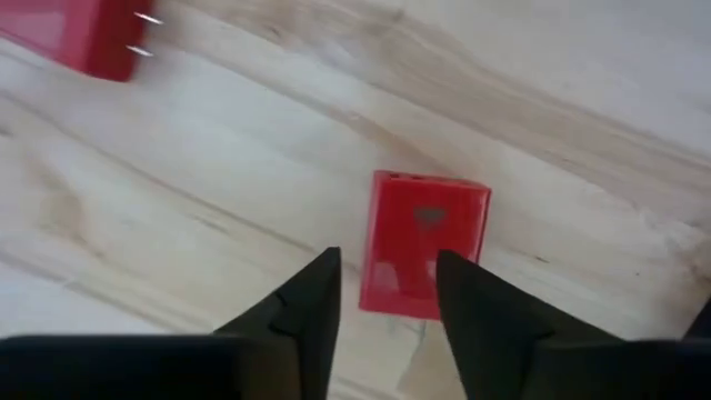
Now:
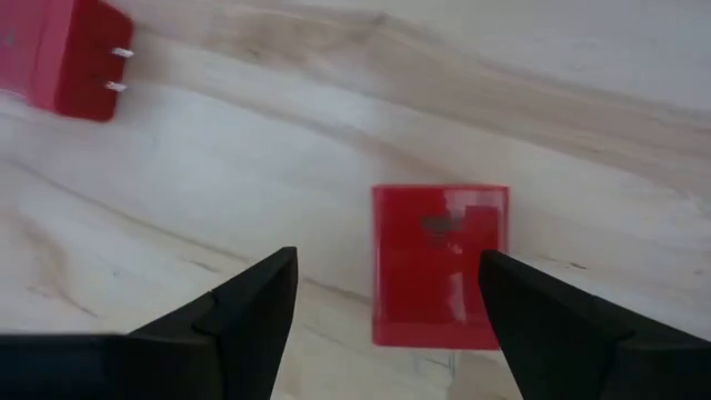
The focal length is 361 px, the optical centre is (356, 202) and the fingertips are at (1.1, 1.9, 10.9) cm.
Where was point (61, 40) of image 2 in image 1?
[93, 3]
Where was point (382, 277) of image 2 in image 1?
[374, 254]
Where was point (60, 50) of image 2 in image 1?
[92, 13]
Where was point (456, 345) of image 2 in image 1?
[427, 315]
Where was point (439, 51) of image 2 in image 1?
[448, 54]
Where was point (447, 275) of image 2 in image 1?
[430, 257]
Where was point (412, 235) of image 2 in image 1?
[403, 220]
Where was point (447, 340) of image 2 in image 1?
[420, 311]
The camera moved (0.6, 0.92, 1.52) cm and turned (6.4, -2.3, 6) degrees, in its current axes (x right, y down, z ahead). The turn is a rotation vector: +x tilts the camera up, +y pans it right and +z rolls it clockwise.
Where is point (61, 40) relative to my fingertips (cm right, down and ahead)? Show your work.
Match in image 1: (93, 3)
Lens distortion: small
With the camera's turn undone = (93, 3) rotated by (-6.4, 2.3, -6) degrees = (111, 82)
Parallax in x = 111 - 61 = 50 px
Pixels from centre = 111 - 356 = -245 px
Depth = (focal length × move right - pixels from centre × move ahead) / parallax = (361 × 0.6 - (-245) × 1.52) / 50 = (216.6 - (-372.4)) / 50 = 589 / 50 = 11.8 cm
Right of the camera ≈ -9.8 cm
Down from the camera ≈ -5.4 cm
Offset = (right, down, depth) - fingertips = (-9.8, -5.4, 11.8) - (1.1, 1.9, 10.9) = (-10.9, -7.3, 0.9) cm
Between the fingers? no
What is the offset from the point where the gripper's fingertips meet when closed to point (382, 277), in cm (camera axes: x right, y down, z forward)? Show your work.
Match in image 1: (374, 254)
Lens distortion: small
With the camera's turn undone = (374, 254) rotated by (-6.4, 2.3, -6) degrees = (397, 293)
Parallax in y = 293 - 277 = 16 px
Pixels from centre = 293 - 202 = 91 px
Depth = (focal length × move down - pixels from centre × move ahead) / parallax = (361 × 0.92 - 91 × 1.52) / 16 = (332.12 - 138.32) / 16 = 193.8 / 16 = 12.1 cm
Right of the camera = (x - centre x) × depth / focal length = (382 - 356) × 12.1 / 361 = 0.9 cm
Down from the camera = (y - centre y) × depth / focal length = (277 - 202) × 12.1 / 361 = 2.5 cm
Offset = (right, down, depth) - fingertips = (0.9, 2.5, 12.1) - (1.1, 1.9, 10.9) = (-0.2, 0.6, 1.2) cm
Between the fingers? maybe
